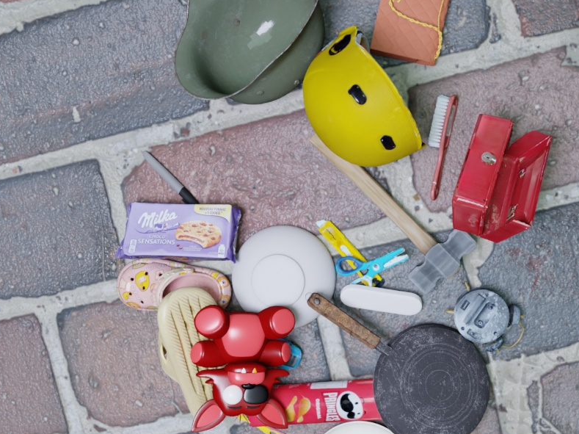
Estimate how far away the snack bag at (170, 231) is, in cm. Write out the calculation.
Edge pixels: (126, 229), (237, 233)
Physical size across the line of sight ≈ 18.5 cm
Size in the image = √((237 − 126)² + (233 − 229)²) = 111 px
Focal length ≈ 670 px
Distance from the camera = focal length × physical size / size in the image = 670 × 18.5 / 111 = 111.7 cm
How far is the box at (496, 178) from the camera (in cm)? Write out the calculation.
Edge pixels: (511, 121), (475, 235)
Physical size across the line of sight ≈ 18.2 cm
Size in the image = √((511 − 475)² + (235 − 121)²) = 120 px
Distance from the camera = focal length × physical size / size in the image = 670 × 18.2 / 120 = 101.6 cm
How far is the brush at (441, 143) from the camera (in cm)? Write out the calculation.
Edge pixels: (453, 94), (430, 199)
Physical size across the line of sight ≈ 17.4 cm
Size in the image = √((453 − 430)² + (199 − 94)²) = 107 px
Distance from the camera = focal length × physical size / size in the image = 670 × 17.4 / 107 = 109.0 cm
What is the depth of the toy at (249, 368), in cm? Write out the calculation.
Edge pixels: (209, 305), (209, 429)
Physical size across the line of sight ≈ 19.5 cm
Size in the image = 429 − 305 = 124 px
Distance from the camera = focal length × physical size / size in the image = 670 × 19.5 / 124 = 105.4 cm
